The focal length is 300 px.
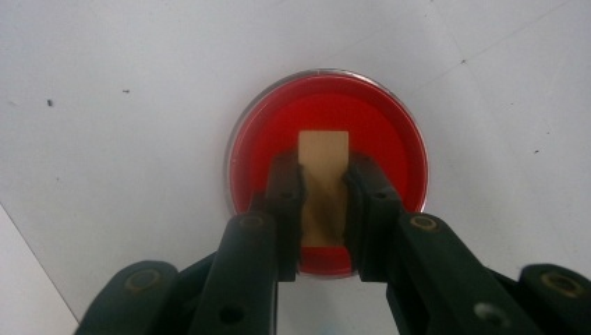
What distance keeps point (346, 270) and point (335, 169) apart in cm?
4.6

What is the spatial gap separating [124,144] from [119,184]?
0.016 metres

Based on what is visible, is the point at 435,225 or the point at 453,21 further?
the point at 453,21

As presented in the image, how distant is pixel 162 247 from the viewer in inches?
4.85

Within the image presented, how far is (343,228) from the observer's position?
9.3 centimetres

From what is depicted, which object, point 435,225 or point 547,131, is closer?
point 435,225

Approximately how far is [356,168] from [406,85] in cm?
6.4

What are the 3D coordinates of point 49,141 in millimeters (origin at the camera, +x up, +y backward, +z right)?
(10, -118, -97)

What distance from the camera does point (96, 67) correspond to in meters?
0.119

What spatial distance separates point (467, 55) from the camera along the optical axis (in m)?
0.134

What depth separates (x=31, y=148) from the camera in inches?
4.63

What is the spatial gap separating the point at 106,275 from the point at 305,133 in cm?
10.0

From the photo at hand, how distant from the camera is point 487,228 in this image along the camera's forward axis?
5.39 inches

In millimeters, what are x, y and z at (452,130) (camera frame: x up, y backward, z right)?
(16, -134, 70)

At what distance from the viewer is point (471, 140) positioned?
13.5cm

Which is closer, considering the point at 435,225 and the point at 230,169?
the point at 435,225

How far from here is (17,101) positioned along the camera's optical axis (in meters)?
0.117

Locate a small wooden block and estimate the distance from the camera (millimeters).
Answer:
(324, 158), 92 millimeters
